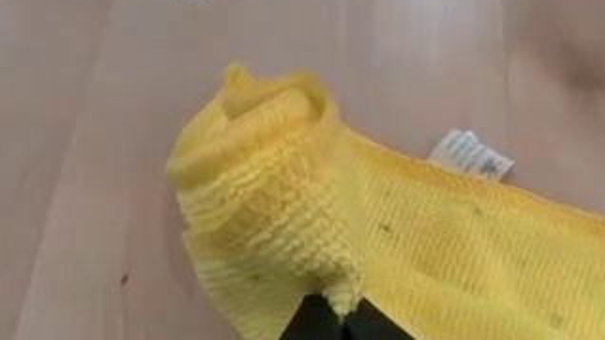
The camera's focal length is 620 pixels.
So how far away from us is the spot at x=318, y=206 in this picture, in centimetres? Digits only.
10.3
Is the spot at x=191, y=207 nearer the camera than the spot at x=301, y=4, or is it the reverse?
spot at x=191, y=207
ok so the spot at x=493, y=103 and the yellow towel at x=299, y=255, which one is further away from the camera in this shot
spot at x=493, y=103
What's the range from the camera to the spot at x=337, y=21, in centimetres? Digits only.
22.9
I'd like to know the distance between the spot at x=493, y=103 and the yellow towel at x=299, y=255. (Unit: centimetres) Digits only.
13.3
